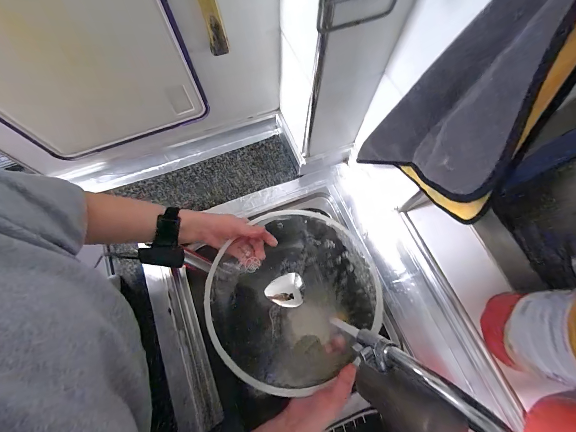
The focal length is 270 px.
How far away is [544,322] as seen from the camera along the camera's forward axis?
35.7 centimetres

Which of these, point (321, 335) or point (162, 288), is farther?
point (162, 288)

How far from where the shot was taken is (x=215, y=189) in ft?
2.038

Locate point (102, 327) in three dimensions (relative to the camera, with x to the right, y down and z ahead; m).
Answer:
(-0.200, 0.121, 0.287)

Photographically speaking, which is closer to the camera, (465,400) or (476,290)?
(465,400)

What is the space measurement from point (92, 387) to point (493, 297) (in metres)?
0.605

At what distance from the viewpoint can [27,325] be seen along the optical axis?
21.4 cm

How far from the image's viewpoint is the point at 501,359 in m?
0.442

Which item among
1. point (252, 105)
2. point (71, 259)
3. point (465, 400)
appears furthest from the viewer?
point (252, 105)

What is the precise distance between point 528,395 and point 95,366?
61.4cm

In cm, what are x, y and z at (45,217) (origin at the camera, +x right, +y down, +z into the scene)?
(-28.3, 0.2, 31.0)

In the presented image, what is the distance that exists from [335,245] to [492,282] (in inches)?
11.76

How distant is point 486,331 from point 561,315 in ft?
0.516

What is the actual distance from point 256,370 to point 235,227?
0.238 m

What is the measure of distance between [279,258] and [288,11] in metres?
0.458

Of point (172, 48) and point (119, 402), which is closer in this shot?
point (119, 402)

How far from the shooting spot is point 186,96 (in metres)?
0.502

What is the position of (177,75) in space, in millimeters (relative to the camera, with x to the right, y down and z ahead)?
(-193, -245, 464)

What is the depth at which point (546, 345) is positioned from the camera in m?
0.353

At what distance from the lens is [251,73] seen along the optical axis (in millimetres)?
551

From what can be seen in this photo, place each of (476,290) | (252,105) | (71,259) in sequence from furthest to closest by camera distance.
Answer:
(252,105), (476,290), (71,259)

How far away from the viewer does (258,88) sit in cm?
58.2

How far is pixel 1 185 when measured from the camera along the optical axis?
0.272 metres
